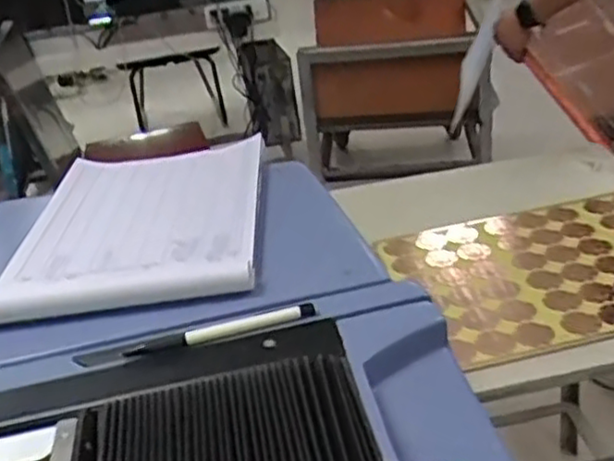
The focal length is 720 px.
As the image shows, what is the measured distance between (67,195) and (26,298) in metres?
0.183

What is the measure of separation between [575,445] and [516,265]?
0.737m

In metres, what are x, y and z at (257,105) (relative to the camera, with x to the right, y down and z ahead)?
(-0.190, -0.479, 2.773)

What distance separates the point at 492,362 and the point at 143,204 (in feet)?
1.343

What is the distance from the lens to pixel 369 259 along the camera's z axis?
1.932ft

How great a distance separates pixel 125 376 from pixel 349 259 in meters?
0.205

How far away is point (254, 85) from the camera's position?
274.3cm

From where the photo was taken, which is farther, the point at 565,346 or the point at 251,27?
the point at 251,27

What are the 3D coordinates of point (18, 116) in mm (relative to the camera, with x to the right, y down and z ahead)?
(-800, -317, 2033)

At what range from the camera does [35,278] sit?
0.607 m

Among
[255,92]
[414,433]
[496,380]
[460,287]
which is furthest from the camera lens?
[255,92]

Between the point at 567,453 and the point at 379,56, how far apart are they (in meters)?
1.235

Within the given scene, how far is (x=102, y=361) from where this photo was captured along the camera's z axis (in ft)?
1.690

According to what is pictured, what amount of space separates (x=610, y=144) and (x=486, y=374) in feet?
2.357

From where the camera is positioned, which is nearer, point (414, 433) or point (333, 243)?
point (414, 433)

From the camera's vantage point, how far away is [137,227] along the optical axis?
66.9 cm

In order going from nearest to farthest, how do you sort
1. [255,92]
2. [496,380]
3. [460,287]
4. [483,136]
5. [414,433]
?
[414,433], [496,380], [460,287], [483,136], [255,92]

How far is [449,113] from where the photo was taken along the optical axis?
235.5 cm

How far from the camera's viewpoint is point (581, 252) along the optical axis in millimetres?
931

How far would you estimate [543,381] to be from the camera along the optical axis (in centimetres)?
76.3

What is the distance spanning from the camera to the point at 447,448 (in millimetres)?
434

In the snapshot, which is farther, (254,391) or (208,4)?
(208,4)

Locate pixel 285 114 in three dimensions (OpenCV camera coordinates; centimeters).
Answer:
(-8.6, -46.2, 286.3)
